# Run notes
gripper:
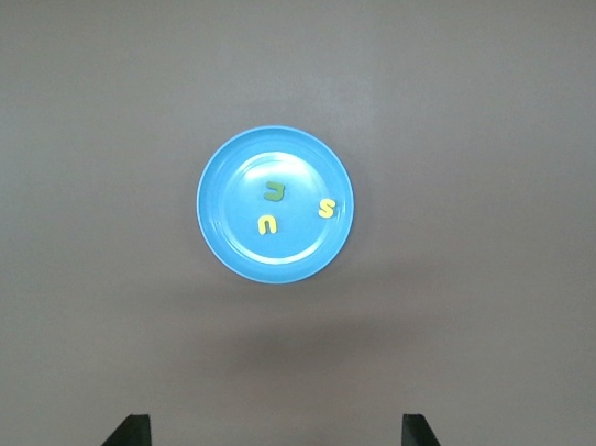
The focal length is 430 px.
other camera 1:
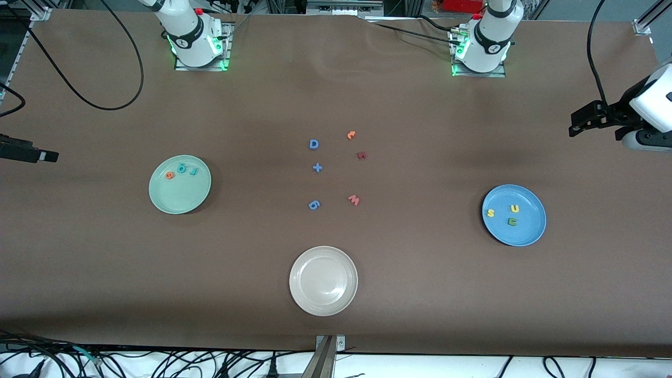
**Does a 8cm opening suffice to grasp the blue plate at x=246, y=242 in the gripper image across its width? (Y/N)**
N.

